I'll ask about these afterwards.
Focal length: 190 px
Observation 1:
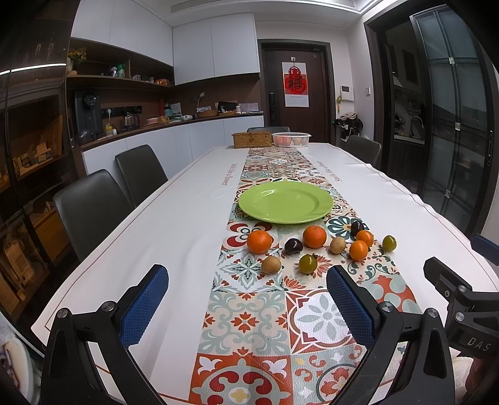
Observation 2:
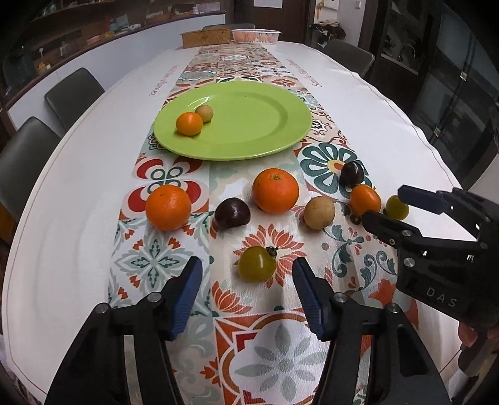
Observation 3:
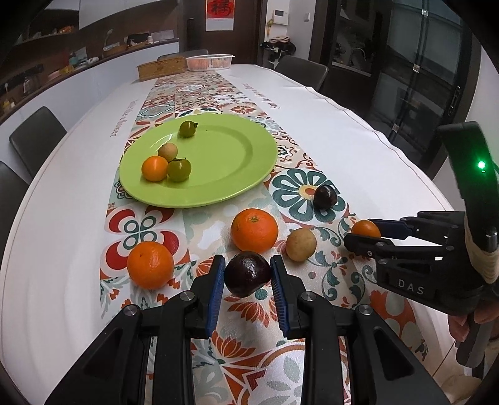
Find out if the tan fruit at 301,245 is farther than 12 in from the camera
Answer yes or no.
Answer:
no
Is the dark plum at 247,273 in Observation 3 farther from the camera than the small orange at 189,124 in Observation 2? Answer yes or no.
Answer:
no
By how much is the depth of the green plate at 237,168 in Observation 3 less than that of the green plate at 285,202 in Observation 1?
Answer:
8.7 in
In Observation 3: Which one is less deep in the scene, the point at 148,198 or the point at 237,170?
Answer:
the point at 148,198
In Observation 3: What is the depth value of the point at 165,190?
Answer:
7.7 in
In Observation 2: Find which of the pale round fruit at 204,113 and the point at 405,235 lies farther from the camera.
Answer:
the pale round fruit at 204,113
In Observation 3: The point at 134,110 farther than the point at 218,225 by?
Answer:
8.8 in
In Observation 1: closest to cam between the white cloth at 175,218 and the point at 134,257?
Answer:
the point at 134,257
